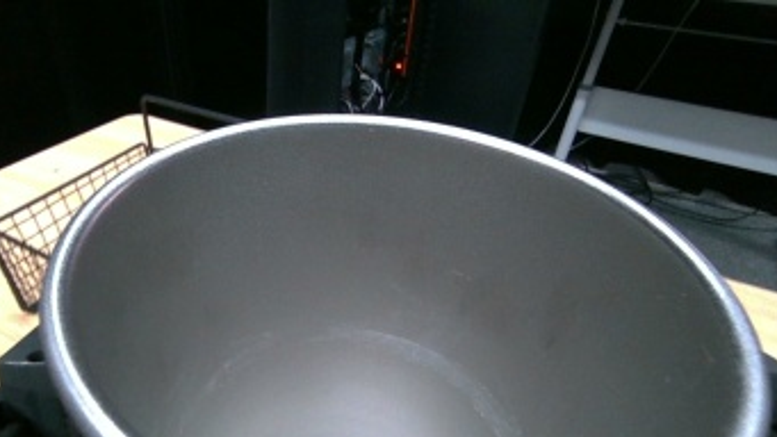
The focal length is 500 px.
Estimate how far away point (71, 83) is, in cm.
112.8
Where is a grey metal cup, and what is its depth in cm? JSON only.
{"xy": [406, 376], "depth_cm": 13.2}
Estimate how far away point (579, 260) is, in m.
0.089
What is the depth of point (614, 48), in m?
1.609
